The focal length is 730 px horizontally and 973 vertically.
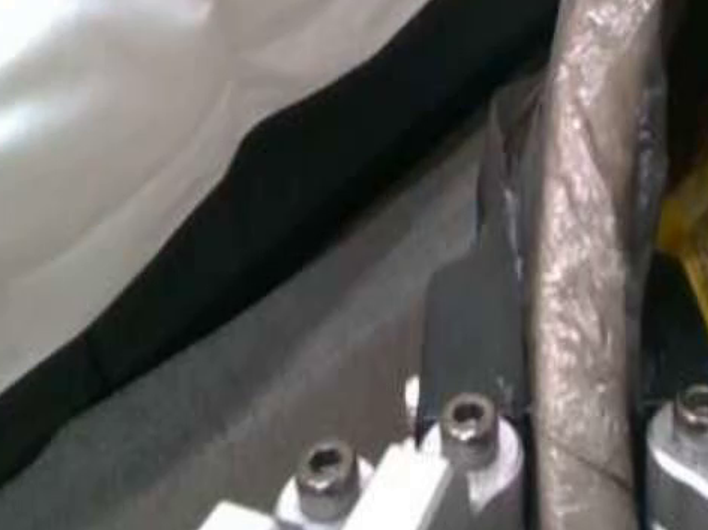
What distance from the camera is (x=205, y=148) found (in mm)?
286

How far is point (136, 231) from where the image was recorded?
284 mm

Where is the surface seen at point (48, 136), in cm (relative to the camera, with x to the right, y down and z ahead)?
(-8.8, -2.8, 22.5)

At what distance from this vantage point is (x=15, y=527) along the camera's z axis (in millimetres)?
370

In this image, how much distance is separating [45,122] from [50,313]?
0.242ft

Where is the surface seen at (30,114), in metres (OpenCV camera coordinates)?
(-0.089, -0.032, 0.217)

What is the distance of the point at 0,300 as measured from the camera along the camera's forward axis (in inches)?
9.94

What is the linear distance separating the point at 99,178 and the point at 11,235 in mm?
28

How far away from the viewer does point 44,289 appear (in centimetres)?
26.6

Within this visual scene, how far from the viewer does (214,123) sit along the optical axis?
0.914ft

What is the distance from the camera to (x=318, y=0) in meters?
0.278

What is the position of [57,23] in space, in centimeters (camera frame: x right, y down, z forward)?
(-8.0, -5.0, 21.1)

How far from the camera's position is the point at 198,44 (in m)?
0.245

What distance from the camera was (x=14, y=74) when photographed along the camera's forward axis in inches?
8.23
